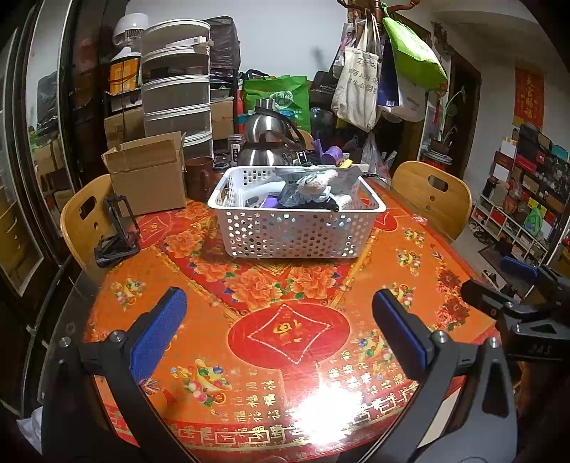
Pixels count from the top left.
(1) Which is the far one, pixel x=193, y=275 or pixel x=125, y=138?
Solution: pixel x=125, y=138
(2) By what amount is pixel x=363, y=112 deeper than pixel x=116, y=182? Report lengths in cm.
Solution: 39.9 cm
(3) Estimate, in the real 3D scene, the distance from pixel x=339, y=52 to pixel x=234, y=205. Report lengths in cm.
Solution: 97.3 cm
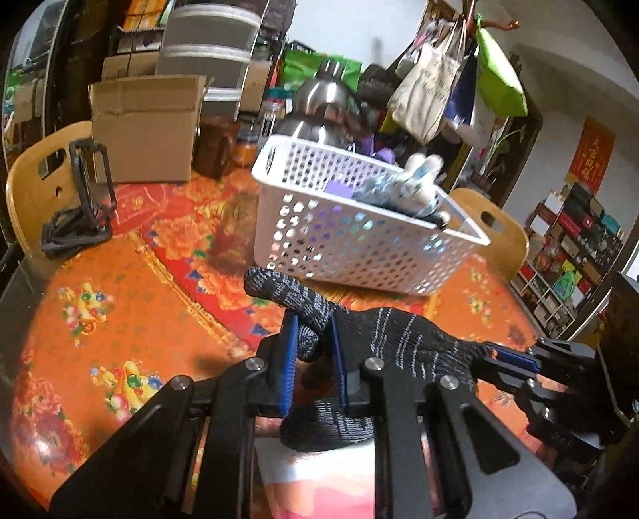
(4) Which is the far one, pixel x=154, y=212 or pixel x=448, y=160?
Solution: pixel x=448, y=160
(5) By what amount is pixel x=260, y=243 deeper than pixel x=450, y=342? Report lengths in cm.
Solution: 11.6 cm
(6) Estimate, in the real 3D scene, the distance from pixel x=260, y=243 to pixel x=309, y=205. Report lengths in cm.
Solution: 7.3 cm
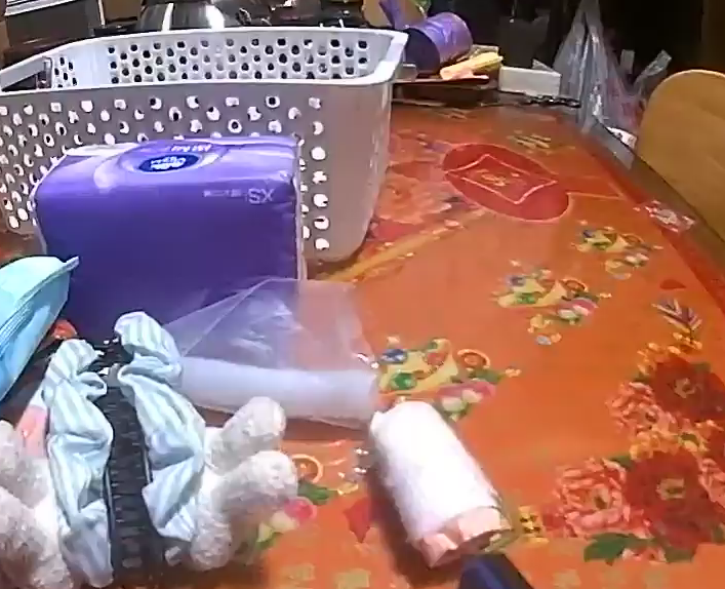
(7) Which is the far one, pixel x=645, y=183 or pixel x=244, y=256?
Solution: pixel x=645, y=183
(8) By what amount is pixel x=210, y=40 deeper than pixel x=30, y=400? Report lengths in cm.
Solution: 30.9 cm
(9) Estimate, in the real 3D scene, the distance from pixel x=30, y=400 to pixel x=169, y=560. Report lengths in cm.
Solution: 8.1 cm
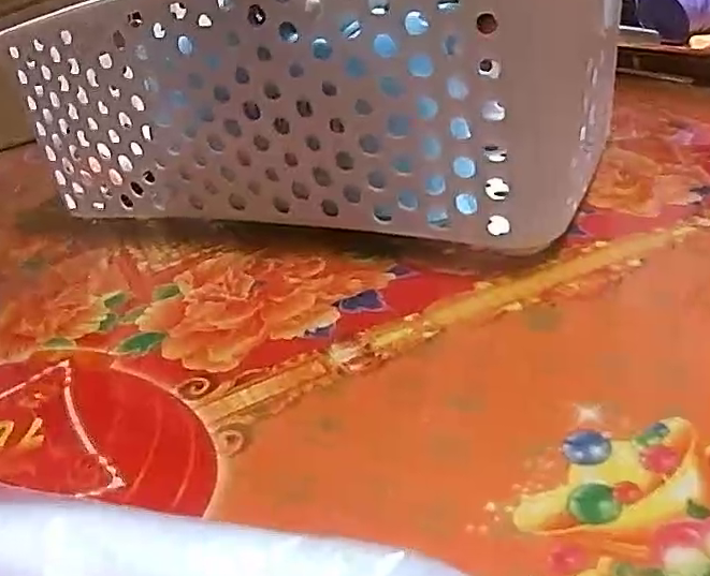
(10) Which is the far one, pixel x=231, y=415 or pixel x=43, y=375?
Solution: pixel x=43, y=375
(11) By what amount is pixel x=655, y=177 deeper than pixel x=510, y=570? Report lengths in cm.
Solution: 19.3 cm
(12) Estimate, in the real 3D scene, the distance from pixel x=589, y=247 to pixel x=43, y=375. Report lengths in cm.
Solution: 22.4 cm
